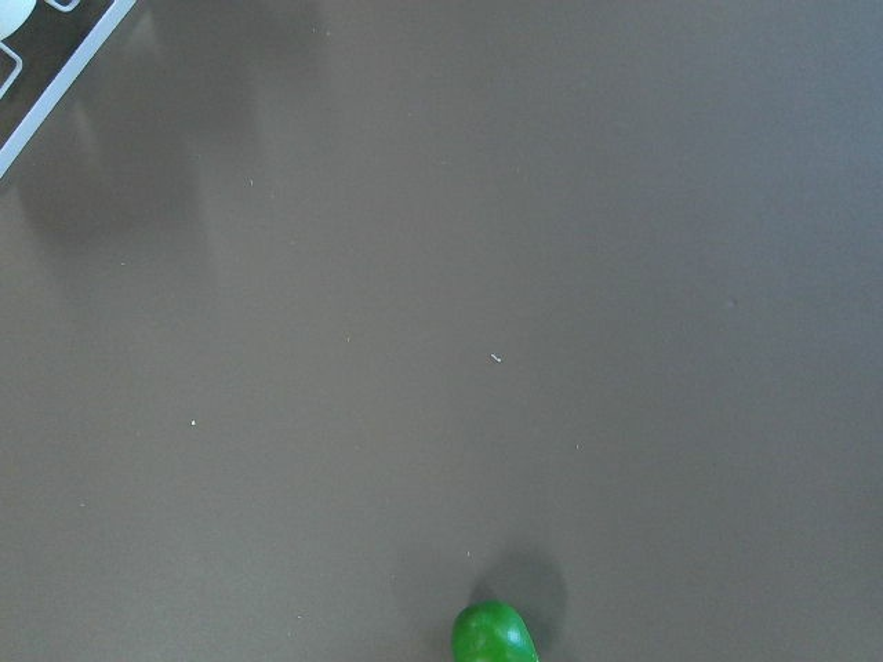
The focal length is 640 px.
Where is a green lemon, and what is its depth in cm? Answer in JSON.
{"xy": [491, 633], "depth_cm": 39.5}
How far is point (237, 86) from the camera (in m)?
0.43
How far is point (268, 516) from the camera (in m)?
0.43
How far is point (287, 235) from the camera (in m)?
0.43
